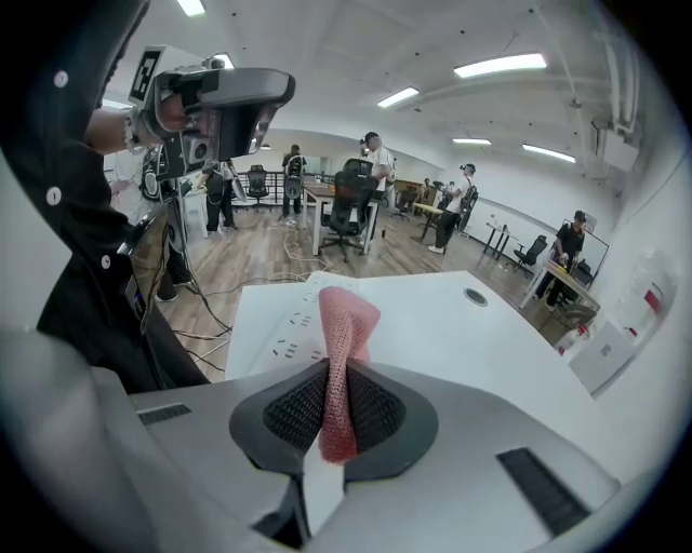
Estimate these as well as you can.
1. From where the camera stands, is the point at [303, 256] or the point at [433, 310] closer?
the point at [433, 310]
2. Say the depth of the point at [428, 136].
12.6 ft
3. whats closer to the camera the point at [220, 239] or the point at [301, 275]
the point at [301, 275]
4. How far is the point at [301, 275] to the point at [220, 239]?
5.6 ft
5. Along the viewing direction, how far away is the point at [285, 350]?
0.5 ft
